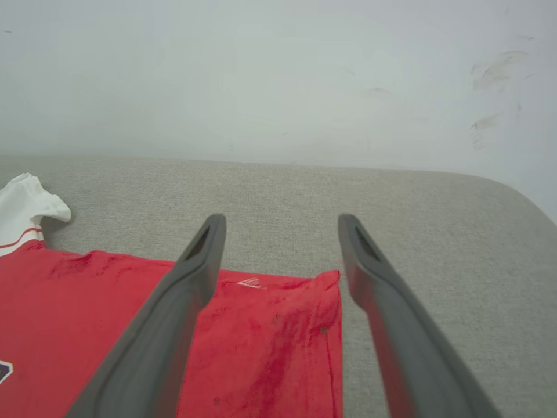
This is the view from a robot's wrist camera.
Guess how far the surface at (549, 360) is from the lens. (Unit: mm)
The surface at (549, 360) lies at roughly 201 mm from the camera.
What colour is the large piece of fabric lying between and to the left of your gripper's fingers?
The large piece of fabric is red.
From the camera, how far is the pale wall seen at (257, 76), in mm?
Along the camera's viewing axis, the pale wall seen at (257, 76) is 493 mm out.
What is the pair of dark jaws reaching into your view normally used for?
They are normally used for gripping and picking up objects.
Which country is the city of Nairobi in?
Kenya
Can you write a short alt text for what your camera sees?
Two dark gripper fingers hover over red and white fabric on a grey surface beside a pale wall.
